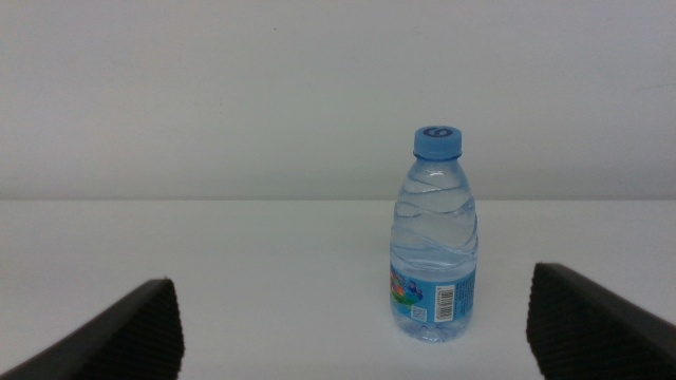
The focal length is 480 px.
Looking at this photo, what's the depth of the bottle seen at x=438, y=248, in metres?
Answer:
0.339m.
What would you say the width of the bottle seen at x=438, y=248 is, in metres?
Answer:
About 0.062m.
